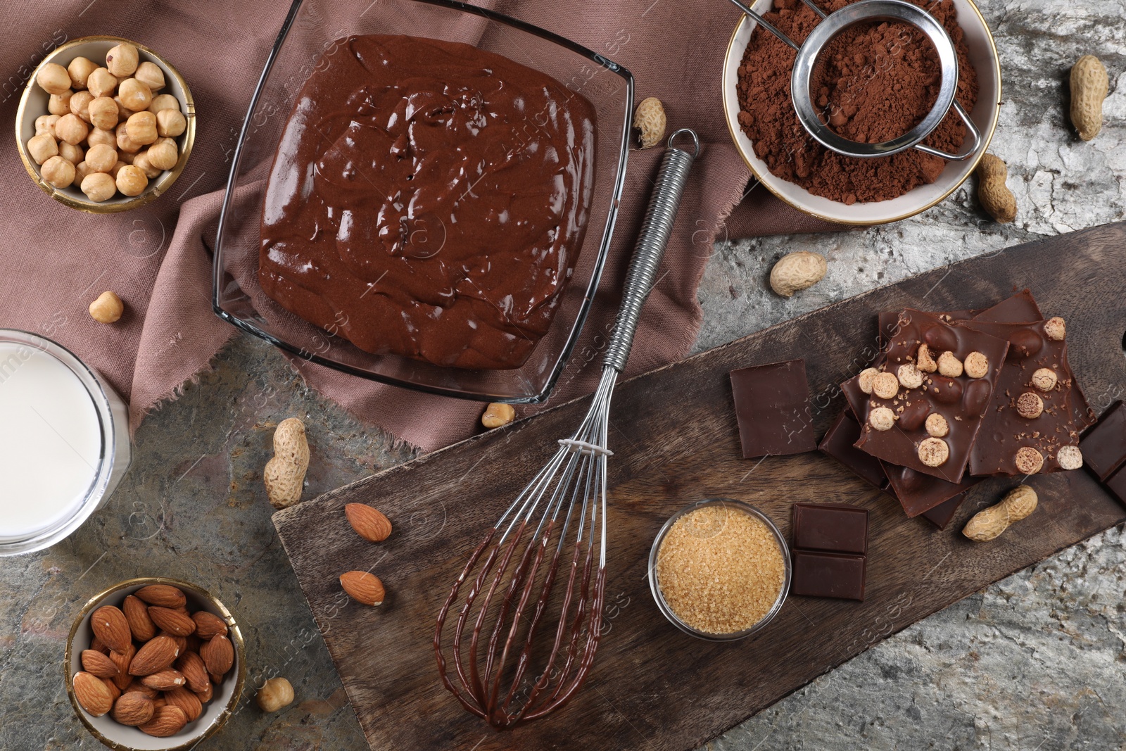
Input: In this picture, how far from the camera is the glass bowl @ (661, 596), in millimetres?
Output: 464 millimetres
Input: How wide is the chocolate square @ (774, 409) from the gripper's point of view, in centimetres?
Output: 3.5 centimetres
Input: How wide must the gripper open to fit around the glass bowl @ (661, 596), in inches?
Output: 2.6 inches
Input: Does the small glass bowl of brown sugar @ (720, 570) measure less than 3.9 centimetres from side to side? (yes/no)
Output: No
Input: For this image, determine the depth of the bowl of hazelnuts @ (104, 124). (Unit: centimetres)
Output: 45.3 centimetres
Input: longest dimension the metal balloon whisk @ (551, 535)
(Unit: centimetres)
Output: 29.0 centimetres
